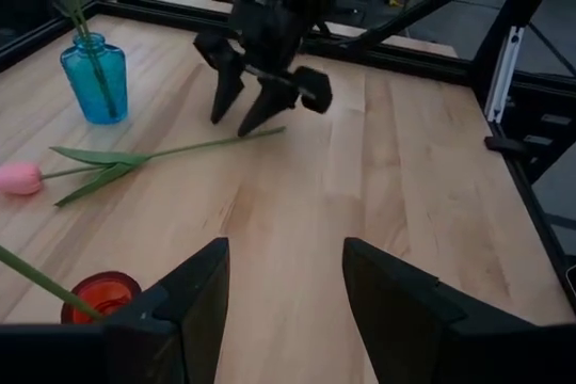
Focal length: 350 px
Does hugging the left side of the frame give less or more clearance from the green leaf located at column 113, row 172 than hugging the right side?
less
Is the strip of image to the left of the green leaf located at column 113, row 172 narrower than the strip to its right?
yes
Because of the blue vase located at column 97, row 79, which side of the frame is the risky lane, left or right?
left
